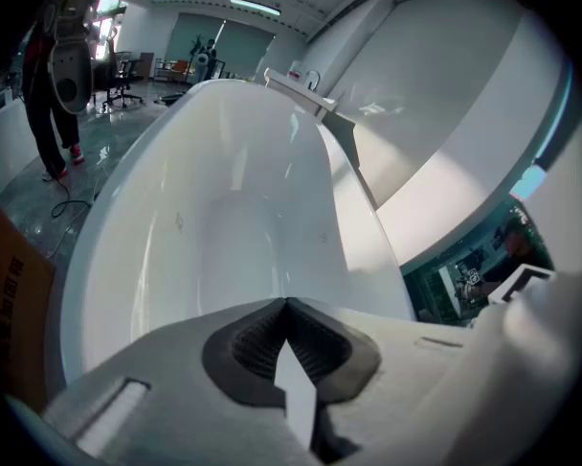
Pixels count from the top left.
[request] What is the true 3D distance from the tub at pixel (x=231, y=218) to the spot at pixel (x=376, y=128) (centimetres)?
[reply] Roughly 96.3 centimetres.
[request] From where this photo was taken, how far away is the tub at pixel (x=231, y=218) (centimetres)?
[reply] Roughly 70.2 centimetres.
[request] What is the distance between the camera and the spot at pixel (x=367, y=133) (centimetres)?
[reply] Roughly 72.2 centimetres.
